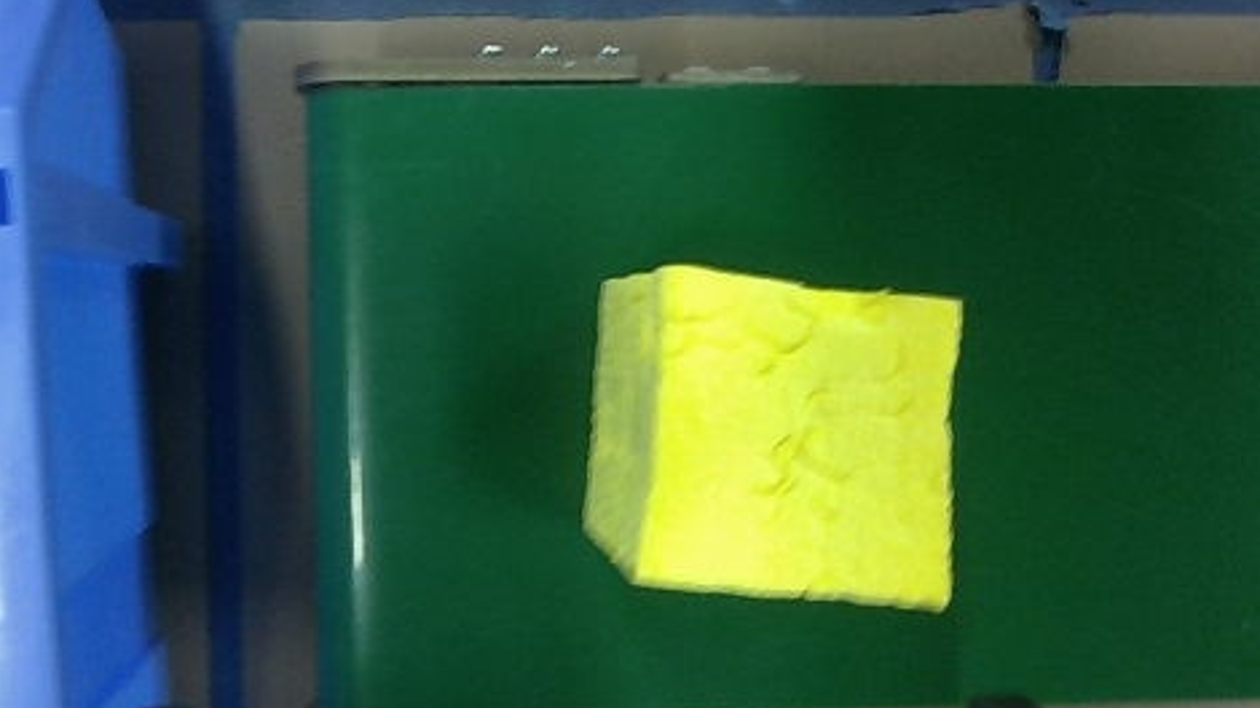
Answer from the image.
Q1. How broad is the yellow block?
(1) 25 centimetres
(2) 8 centimetres
(3) 14 centimetres
A1. 2

Q2. What's the depth to the yellow block?
(1) 39 centimetres
(2) 24 centimetres
A2. 2

